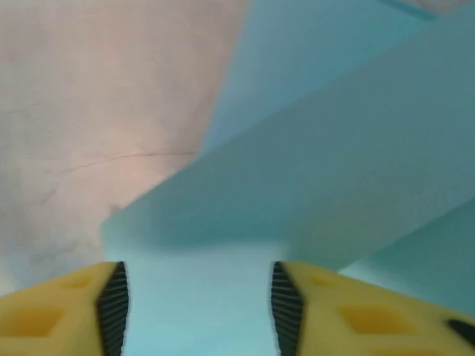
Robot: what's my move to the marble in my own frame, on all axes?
Left by 5.2 cm, up by 4.3 cm, forward by 8.2 cm
